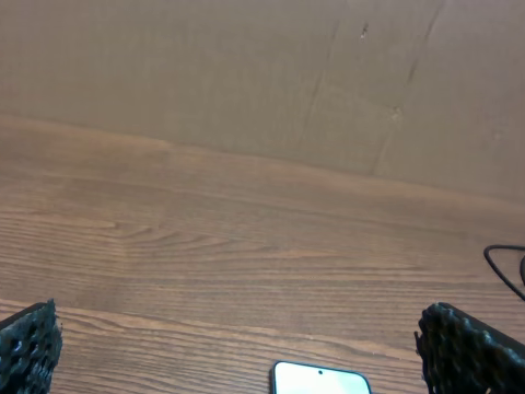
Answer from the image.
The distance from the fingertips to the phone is 20.6 cm.
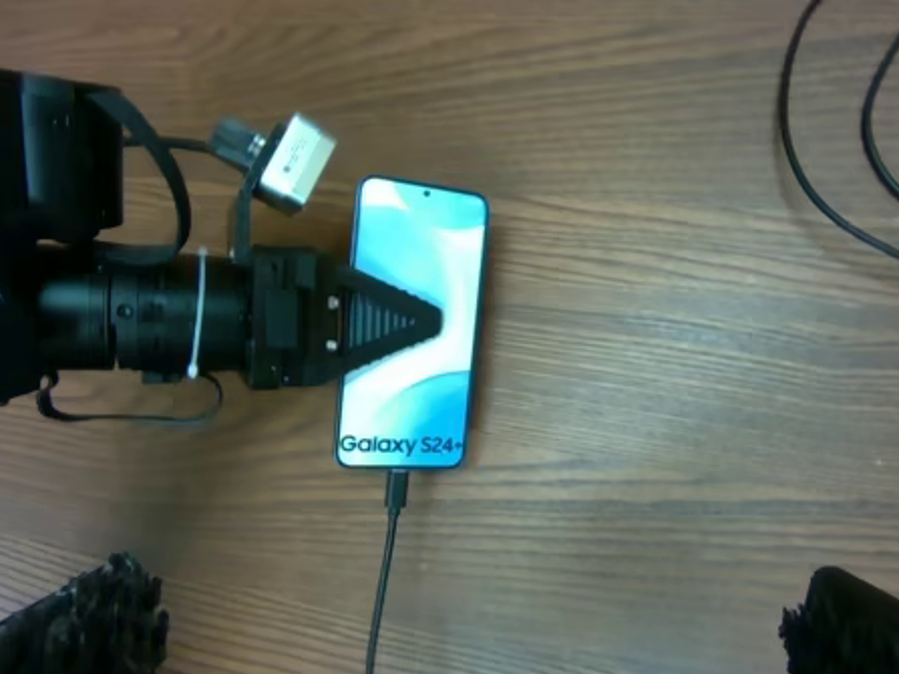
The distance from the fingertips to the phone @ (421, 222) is 29.1 cm.
